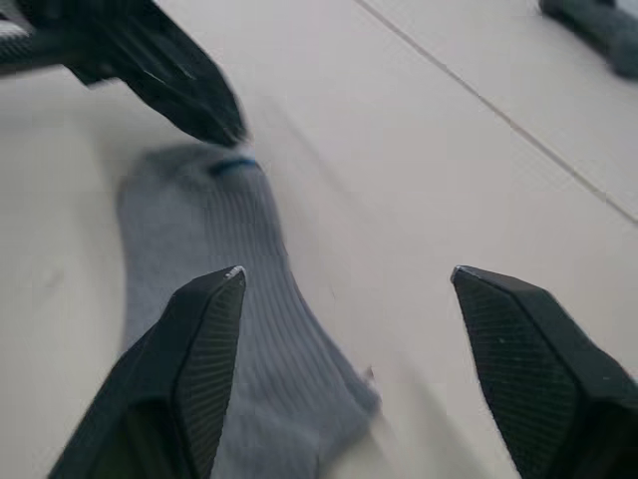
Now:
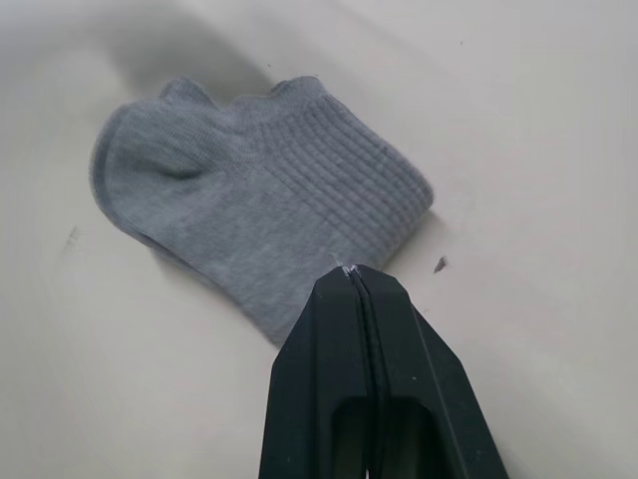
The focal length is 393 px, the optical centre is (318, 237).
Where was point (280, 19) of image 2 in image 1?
[274, 114]
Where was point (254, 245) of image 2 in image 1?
hidden
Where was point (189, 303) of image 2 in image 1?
hidden
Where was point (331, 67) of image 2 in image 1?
[308, 166]
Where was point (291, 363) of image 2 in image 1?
on the gripper
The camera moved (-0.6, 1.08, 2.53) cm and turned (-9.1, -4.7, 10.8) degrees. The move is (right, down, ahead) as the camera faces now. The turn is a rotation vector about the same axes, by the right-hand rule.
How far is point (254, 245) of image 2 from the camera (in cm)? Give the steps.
Same point in image 1: hidden, so can't triangulate
Depth ~ 13.8 cm
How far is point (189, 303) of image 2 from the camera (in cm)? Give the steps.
Same point in image 1: hidden, so can't triangulate
Depth ~ 15.4 cm
